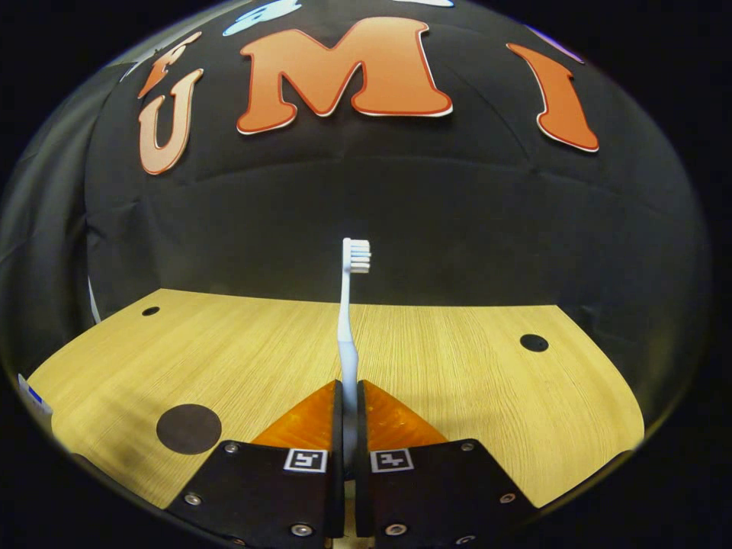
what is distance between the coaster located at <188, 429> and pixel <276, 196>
Approx. 41.9 cm
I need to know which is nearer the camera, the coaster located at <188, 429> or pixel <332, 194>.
The coaster located at <188, 429>
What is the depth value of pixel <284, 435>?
Approx. 7.8 cm
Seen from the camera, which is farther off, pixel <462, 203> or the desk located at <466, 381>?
Pixel <462, 203>
